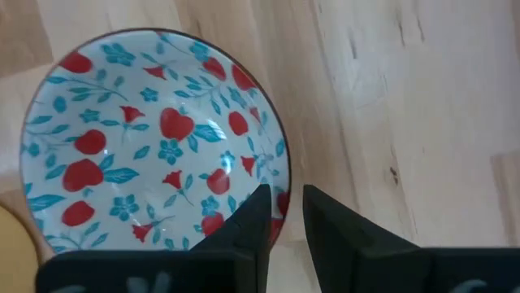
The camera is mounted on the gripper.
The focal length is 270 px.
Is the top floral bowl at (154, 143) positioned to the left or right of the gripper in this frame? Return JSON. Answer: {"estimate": "left"}
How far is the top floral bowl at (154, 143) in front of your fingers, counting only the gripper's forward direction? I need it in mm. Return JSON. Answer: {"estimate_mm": 41}
